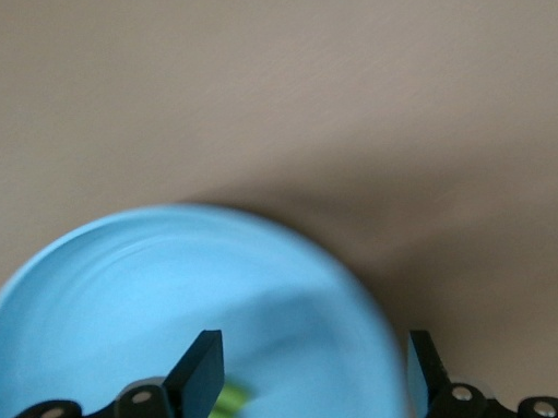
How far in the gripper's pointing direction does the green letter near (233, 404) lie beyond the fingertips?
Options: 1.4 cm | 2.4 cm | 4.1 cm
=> 4.1 cm
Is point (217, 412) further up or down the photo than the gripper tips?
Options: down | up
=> down
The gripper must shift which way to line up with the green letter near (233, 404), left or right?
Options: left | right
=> left
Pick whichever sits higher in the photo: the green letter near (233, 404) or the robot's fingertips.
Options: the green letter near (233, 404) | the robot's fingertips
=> the robot's fingertips
